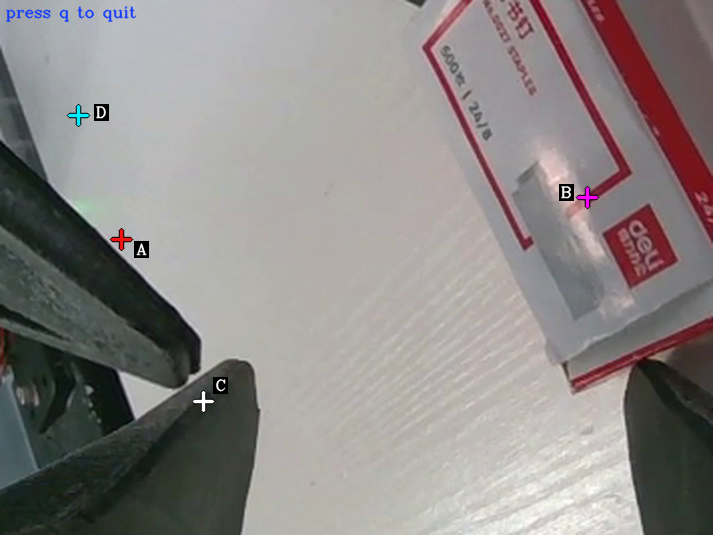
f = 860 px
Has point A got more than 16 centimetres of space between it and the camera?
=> Yep.
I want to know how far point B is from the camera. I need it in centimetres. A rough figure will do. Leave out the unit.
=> 13
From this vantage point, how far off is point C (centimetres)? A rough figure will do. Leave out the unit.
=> 12
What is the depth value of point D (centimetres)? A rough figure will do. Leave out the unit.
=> 36
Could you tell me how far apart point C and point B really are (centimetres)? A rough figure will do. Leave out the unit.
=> 7
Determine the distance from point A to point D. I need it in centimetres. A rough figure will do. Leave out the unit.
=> 6
